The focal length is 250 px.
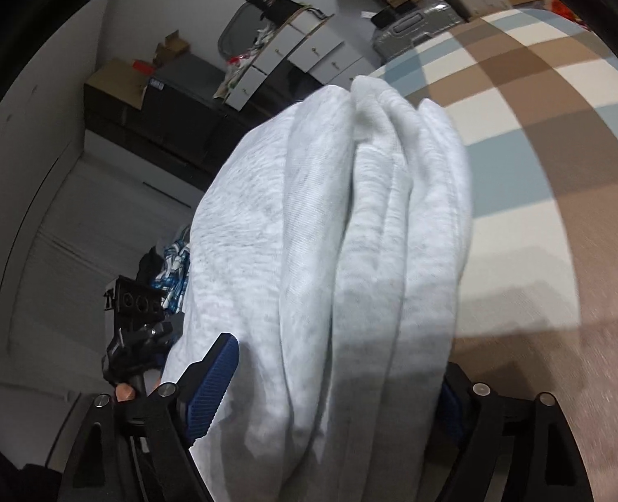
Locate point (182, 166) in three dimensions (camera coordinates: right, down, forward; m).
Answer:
(-1.314, -0.895, 2.310)

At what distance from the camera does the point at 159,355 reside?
0.174 m

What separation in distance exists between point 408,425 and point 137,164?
3247 millimetres

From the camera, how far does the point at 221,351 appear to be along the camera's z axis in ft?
0.319

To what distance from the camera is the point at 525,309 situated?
0.076 metres

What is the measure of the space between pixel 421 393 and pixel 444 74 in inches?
11.13

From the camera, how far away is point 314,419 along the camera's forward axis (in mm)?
91

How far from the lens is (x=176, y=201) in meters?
2.932

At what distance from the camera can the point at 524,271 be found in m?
0.083

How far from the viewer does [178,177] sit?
248.7cm

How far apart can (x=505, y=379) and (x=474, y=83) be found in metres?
0.227

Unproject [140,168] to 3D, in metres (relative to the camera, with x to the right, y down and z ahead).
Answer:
(-1.997, -0.997, 2.413)

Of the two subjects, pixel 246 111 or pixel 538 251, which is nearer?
pixel 538 251

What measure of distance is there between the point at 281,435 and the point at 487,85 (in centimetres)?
27.8

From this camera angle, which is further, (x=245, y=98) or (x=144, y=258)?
(x=144, y=258)

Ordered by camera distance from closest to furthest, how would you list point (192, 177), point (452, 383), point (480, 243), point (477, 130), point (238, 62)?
point (452, 383) → point (480, 243) → point (477, 130) → point (238, 62) → point (192, 177)

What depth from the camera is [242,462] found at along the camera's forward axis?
8.6 cm
